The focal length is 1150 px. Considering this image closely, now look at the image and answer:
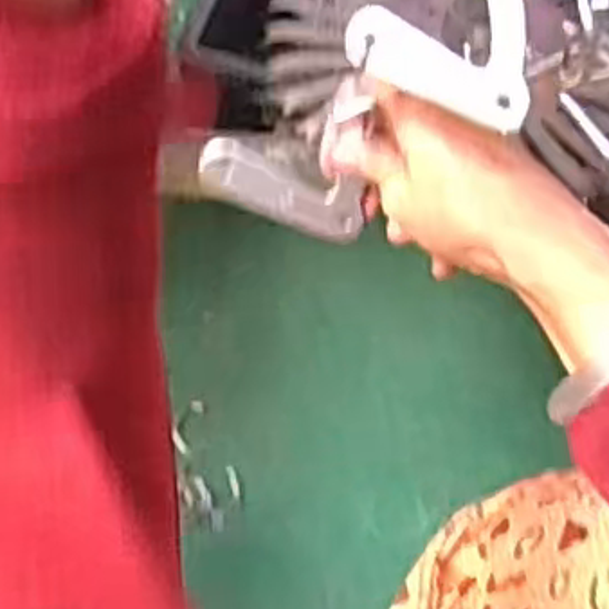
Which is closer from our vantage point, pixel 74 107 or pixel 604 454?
pixel 74 107

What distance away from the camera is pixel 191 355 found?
799 mm

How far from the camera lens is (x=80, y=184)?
177mm

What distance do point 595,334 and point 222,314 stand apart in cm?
44.6

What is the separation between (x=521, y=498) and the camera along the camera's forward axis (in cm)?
54.6

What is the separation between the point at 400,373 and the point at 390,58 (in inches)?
17.07

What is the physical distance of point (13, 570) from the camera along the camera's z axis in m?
0.19

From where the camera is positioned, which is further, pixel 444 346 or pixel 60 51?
pixel 444 346

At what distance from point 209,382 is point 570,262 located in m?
0.44

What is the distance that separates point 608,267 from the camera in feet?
1.29

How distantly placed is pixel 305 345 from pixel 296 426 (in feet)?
0.19

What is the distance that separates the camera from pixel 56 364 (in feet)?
0.60

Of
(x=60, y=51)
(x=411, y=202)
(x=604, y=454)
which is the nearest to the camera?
(x=60, y=51)

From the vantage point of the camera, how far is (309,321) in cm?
82.1

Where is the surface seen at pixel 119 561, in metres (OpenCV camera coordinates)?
(-0.030, 0.041, 0.195)

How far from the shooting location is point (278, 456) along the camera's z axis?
79.2cm

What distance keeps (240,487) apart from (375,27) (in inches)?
17.32

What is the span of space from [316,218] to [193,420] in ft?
1.06

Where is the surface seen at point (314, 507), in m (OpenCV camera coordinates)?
(0.007, 0.132, 0.784)

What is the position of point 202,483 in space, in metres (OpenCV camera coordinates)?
(-0.066, 0.115, 0.776)

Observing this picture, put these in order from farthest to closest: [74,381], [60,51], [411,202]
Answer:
1. [411,202]
2. [74,381]
3. [60,51]

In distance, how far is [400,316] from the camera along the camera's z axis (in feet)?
2.69
